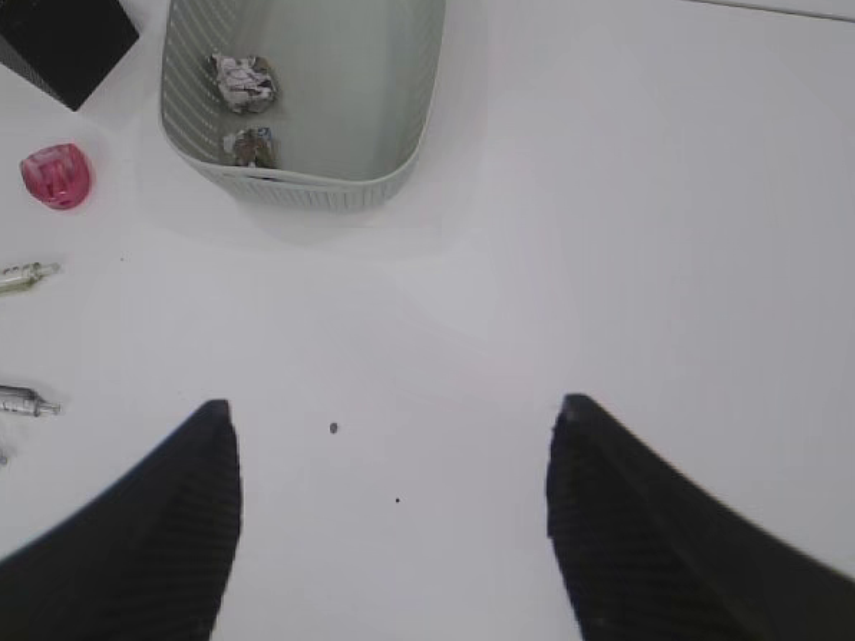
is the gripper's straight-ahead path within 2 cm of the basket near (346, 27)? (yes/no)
no

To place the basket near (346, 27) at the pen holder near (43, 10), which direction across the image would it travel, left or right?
left

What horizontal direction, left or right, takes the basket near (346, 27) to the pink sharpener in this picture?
left

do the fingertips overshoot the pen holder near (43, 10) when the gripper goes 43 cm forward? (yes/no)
yes

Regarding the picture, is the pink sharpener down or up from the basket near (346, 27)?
down

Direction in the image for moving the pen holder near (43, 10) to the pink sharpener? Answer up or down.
down

